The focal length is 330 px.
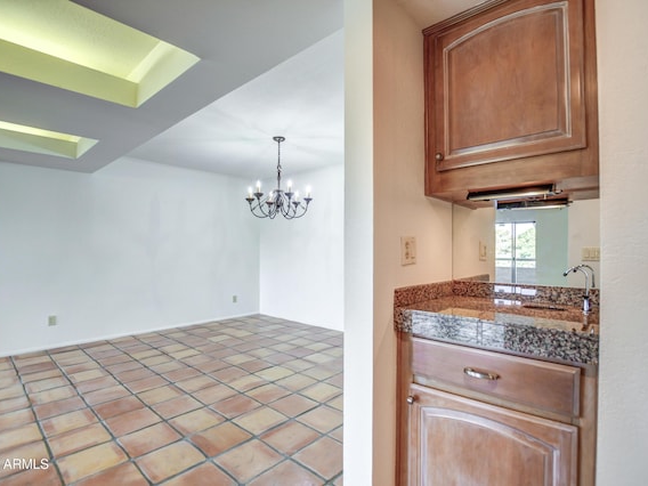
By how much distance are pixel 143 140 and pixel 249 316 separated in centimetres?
358

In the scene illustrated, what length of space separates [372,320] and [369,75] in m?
0.92

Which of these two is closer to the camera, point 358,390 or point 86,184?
point 358,390

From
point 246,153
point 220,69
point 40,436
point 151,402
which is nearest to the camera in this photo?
point 220,69

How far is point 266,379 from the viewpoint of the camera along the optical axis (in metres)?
3.07

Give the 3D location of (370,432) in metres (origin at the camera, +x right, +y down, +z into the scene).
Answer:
(0.17, 0.71, 1.23)

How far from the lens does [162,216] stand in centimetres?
495

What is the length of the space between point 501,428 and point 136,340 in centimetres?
455

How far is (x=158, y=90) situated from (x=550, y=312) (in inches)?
94.4

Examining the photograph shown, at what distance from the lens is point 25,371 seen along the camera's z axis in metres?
3.34

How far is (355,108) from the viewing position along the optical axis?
1.28 meters

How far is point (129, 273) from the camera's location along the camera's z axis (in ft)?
15.3

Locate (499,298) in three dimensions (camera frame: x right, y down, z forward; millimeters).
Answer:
(893, 281, 1650)

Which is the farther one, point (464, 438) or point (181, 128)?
point (181, 128)

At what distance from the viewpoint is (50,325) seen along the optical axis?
410 centimetres

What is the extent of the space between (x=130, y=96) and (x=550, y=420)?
2.84 metres

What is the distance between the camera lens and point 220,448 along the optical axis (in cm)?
203

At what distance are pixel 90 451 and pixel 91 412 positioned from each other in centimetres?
57

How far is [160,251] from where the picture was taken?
4.94 meters

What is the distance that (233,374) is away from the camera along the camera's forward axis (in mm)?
3185

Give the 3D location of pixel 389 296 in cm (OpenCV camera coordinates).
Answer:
(26, 21, 130)

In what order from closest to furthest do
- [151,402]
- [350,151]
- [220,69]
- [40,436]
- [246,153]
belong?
[350,151] → [220,69] → [40,436] → [151,402] → [246,153]

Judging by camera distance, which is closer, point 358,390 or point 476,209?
point 358,390
